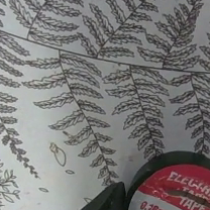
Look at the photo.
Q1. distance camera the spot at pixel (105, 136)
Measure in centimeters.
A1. approximately 14.7cm

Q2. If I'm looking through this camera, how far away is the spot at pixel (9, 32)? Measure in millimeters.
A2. approximately 145mm

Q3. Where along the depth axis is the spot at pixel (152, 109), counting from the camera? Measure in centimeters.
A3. approximately 14.1cm

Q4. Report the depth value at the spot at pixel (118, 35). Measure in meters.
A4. approximately 0.138m

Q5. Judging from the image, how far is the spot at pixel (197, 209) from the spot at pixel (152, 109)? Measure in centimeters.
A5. approximately 3.9cm

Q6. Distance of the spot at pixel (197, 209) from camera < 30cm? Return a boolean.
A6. true

